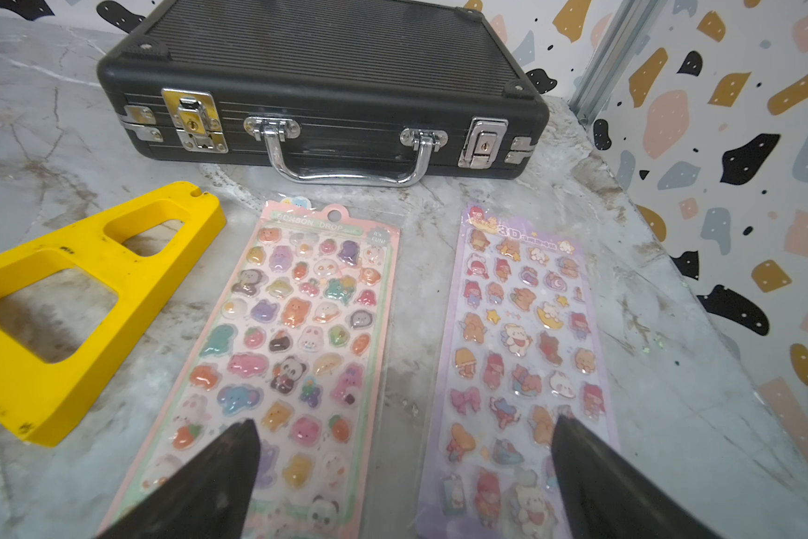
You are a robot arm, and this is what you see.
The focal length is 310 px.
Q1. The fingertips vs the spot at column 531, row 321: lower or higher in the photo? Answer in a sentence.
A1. The fingertips are lower in the photo.

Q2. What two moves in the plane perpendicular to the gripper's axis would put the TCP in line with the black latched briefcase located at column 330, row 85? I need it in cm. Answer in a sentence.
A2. Aligning the claw with the black latched briefcase located at column 330, row 85 in the gripper's frame takes 5.1 cm to the left and 9.0 cm up.

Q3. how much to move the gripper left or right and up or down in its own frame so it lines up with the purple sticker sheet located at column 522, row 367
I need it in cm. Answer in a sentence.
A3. The alignment correction needed for the purple sticker sheet located at column 522, row 367 in the end effector's frame is 6.4 cm to the right and 4.2 cm down.

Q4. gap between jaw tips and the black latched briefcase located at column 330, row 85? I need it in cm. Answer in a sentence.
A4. From the fingertips, the distance to the black latched briefcase located at column 330, row 85 comes to 19.6 cm.

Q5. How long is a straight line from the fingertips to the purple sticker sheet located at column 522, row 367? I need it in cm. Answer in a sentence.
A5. The separation between the fingertips and the purple sticker sheet located at column 522, row 367 measures 10.4 cm.

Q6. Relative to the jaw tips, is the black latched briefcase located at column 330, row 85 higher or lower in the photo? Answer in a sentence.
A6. The black latched briefcase located at column 330, row 85 is higher in the photo.

